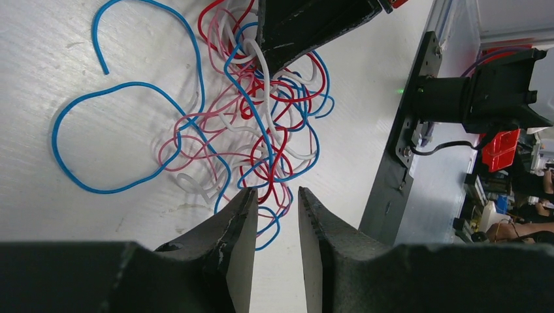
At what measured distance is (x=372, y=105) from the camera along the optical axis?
0.33 metres

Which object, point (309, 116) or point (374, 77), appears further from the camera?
point (374, 77)

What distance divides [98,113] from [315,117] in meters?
0.17

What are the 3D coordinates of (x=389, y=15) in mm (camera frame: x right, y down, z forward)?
(125, -170, 325)

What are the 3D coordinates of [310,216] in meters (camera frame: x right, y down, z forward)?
(0.010, 0.019, 0.099)

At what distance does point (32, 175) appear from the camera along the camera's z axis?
12.6 cm

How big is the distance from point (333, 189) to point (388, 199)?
0.14 m

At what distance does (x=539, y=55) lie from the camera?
0.30 m

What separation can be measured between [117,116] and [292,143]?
0.447 feet

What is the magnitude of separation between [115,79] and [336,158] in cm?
21.1

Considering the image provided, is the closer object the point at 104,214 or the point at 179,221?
the point at 104,214

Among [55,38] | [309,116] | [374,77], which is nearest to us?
[55,38]

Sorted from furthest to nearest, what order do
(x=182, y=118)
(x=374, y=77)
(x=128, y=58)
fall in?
1. (x=374, y=77)
2. (x=182, y=118)
3. (x=128, y=58)

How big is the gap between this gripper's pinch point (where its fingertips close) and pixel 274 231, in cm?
10.6

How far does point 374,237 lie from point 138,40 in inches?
14.14

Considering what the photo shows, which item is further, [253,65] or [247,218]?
[253,65]

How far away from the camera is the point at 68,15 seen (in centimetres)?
12.5

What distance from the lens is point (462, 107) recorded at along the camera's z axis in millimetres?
356

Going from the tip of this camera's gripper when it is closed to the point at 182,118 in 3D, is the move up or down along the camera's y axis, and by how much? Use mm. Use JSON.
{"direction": "up", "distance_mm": 44}

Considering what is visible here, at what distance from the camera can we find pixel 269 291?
10.04 inches

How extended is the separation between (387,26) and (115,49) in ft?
0.96

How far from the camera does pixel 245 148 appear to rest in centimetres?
20.9

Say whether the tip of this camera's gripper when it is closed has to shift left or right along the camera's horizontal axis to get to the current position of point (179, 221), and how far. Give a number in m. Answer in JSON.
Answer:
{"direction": "left", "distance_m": 0.065}

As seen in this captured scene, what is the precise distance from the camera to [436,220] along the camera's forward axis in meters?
0.62

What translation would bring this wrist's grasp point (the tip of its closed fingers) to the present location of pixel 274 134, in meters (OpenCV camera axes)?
(-0.003, -0.036, 0.042)

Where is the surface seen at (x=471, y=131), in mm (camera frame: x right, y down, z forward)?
(249, -40, 368)

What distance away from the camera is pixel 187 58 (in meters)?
0.17
